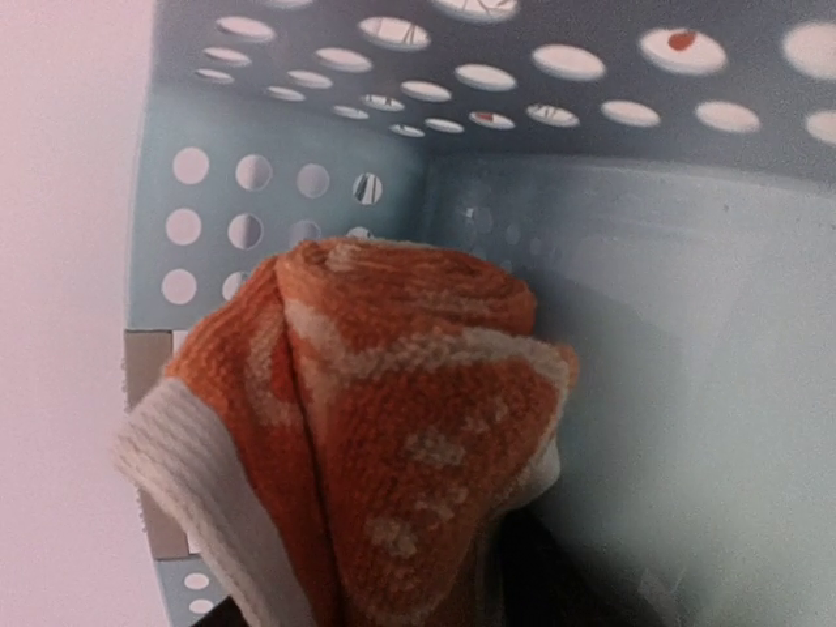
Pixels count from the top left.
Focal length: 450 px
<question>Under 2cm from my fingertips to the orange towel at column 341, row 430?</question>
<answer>no</answer>
